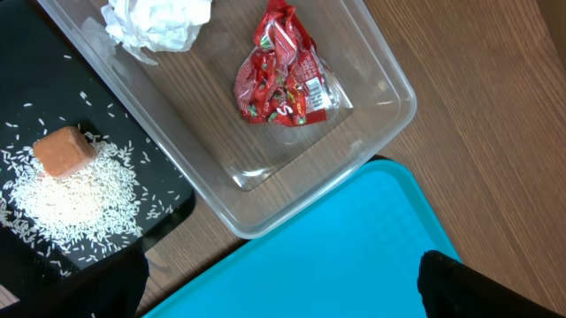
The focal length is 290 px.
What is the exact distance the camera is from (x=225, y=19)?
0.294 metres

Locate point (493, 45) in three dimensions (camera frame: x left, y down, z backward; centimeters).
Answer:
(-25.6, -14.1, -34.9)

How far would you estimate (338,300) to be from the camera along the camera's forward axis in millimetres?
356

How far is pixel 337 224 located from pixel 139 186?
0.736 feet

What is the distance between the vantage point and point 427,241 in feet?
1.201

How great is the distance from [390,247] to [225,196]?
0.224m

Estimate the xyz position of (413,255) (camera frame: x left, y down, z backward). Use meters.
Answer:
(-0.166, 0.123, -0.366)

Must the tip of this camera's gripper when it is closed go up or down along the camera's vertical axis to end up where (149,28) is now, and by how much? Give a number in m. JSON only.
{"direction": "up", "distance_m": 0.134}

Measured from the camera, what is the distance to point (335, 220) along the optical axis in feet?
1.117

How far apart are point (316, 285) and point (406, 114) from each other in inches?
9.04

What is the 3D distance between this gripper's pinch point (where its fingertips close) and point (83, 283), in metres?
0.054

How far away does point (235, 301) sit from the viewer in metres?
0.333

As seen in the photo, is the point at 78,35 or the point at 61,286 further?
the point at 78,35

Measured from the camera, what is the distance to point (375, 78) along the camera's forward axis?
0.827ft

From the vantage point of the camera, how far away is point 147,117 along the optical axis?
0.672 ft

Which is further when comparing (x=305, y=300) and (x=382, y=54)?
(x=305, y=300)

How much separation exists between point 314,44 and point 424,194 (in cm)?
22.8

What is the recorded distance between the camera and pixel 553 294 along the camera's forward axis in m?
0.418

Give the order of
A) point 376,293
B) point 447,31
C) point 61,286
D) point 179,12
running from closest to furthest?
point 61,286
point 179,12
point 447,31
point 376,293

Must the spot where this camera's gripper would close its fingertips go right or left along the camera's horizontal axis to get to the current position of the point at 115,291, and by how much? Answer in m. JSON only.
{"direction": "left", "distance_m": 0.045}

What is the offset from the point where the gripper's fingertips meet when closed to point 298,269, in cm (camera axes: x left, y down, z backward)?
(-1.8, 9.7, -24.6)

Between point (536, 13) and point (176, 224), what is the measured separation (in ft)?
1.627

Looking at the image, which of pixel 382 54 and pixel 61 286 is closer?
pixel 61 286

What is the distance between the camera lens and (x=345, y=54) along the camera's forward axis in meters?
0.285

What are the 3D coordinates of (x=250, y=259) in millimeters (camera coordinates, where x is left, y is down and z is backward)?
(38, 114, -329)

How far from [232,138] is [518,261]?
1.410ft

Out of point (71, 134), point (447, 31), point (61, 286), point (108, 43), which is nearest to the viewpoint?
point (61, 286)
